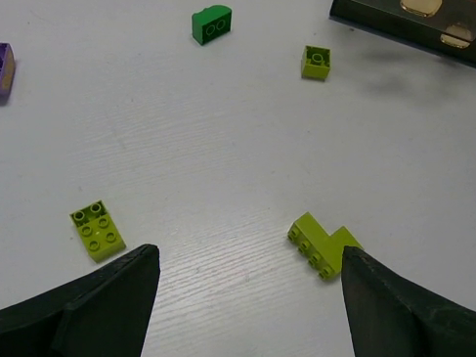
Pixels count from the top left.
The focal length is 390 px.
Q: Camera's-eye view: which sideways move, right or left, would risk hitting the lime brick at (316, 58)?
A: right
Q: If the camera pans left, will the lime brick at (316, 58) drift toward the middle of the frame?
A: no
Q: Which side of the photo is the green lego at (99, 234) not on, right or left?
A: right
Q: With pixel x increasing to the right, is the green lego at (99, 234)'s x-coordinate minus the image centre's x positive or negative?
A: negative
